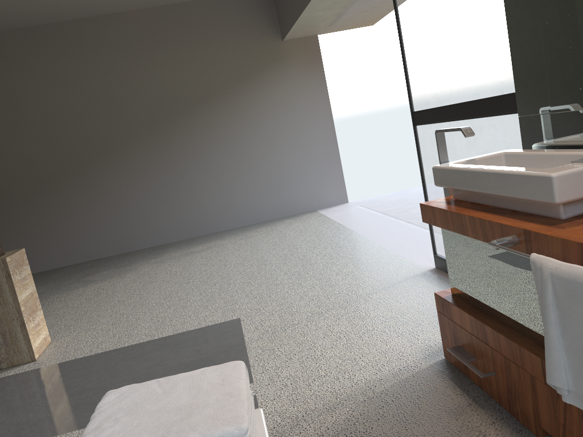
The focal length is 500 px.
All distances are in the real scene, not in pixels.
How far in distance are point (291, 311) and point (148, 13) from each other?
4.82 meters

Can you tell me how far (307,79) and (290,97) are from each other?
1.08 ft

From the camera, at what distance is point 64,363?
3107 mm

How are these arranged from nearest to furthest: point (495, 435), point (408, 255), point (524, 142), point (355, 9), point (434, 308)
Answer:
point (495, 435)
point (524, 142)
point (434, 308)
point (408, 255)
point (355, 9)

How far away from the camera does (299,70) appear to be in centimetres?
679

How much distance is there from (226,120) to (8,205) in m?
2.96

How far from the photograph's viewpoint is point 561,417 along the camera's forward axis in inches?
57.6

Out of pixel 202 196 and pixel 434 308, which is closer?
pixel 434 308

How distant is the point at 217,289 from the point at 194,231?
286cm

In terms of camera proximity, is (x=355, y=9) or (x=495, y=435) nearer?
(x=495, y=435)

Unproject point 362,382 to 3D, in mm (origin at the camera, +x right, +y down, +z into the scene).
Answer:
(308, 728, 2177)

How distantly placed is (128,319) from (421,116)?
252cm

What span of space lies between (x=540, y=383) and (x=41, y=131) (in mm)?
6386

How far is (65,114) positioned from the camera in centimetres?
637

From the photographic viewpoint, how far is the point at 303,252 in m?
4.73

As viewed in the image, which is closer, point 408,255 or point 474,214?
point 474,214

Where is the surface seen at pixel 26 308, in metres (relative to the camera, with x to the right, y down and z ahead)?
(-1.72, 0.62, 3.28)

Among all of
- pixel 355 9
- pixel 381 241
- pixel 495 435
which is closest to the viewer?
pixel 495 435

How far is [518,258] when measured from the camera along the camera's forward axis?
1.59 meters

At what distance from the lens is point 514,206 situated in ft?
5.41

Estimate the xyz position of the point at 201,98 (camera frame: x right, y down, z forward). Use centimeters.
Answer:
(-118, -151, 662)

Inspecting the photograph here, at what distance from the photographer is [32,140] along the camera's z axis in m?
6.34

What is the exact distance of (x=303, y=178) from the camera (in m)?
6.98
